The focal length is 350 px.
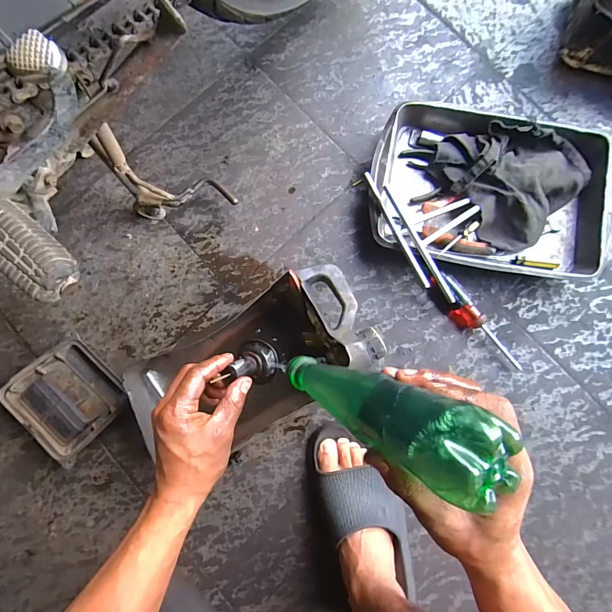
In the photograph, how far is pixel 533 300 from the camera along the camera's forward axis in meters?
0.54

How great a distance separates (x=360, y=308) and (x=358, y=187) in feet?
0.67

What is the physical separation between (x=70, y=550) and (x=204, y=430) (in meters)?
0.39

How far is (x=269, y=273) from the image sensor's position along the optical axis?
0.56 meters

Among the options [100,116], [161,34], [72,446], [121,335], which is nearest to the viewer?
[161,34]

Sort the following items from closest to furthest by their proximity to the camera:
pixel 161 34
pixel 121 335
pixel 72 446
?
pixel 161 34 → pixel 72 446 → pixel 121 335

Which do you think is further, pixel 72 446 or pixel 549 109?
pixel 549 109

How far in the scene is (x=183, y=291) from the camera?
56.5 centimetres

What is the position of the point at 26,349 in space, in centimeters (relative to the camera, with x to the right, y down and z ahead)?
(-43.8, 6.8, 55.3)

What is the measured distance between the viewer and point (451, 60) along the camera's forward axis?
60.9 cm

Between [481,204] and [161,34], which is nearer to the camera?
[161,34]

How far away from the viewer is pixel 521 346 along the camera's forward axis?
535 millimetres

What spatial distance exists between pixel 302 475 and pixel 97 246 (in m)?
0.48

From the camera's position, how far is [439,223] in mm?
553

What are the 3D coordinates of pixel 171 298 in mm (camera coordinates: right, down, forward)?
(-215, -11, 563)

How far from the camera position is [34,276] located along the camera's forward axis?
259mm

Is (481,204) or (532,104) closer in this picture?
(481,204)

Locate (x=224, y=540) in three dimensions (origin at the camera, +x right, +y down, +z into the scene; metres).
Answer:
(-0.118, 0.341, 0.513)

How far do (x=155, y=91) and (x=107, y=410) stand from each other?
21.03 inches

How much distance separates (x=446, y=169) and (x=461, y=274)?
16.6 centimetres

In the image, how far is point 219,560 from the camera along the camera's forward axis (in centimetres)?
51.0

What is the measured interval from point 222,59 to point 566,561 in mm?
948

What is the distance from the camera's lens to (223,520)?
1.693 feet
